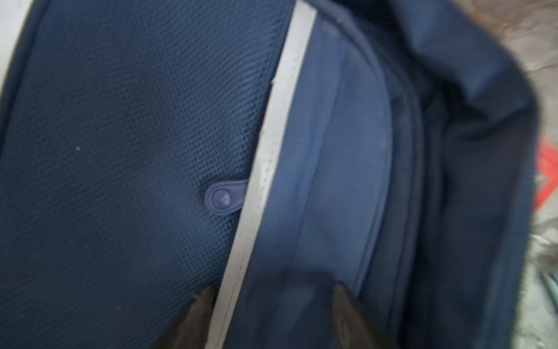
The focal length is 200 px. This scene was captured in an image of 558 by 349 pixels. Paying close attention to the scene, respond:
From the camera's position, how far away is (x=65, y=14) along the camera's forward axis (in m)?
0.08

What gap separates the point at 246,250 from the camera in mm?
90

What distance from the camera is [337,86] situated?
84 millimetres

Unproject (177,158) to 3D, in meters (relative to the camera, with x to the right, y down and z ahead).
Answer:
(-0.044, -0.006, 0.087)

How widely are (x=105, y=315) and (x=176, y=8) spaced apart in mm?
124

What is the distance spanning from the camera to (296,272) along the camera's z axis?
0.10 meters

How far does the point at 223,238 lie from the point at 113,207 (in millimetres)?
49

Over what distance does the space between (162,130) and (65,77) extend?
0.04m

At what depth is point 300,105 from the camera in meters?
0.08

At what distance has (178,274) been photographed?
8.7 cm

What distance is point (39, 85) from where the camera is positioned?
0.08 metres

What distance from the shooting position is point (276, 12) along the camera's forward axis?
7.9 cm

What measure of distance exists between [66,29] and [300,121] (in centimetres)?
10.3

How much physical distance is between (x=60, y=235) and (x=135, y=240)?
0.03 metres

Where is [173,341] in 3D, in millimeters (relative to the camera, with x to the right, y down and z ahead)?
(-33, 49, 61)

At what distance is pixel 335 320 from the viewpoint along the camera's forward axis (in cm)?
8.9

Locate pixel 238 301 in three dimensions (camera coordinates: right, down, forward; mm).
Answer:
(-18, 54, 89)

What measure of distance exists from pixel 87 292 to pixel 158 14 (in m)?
0.11
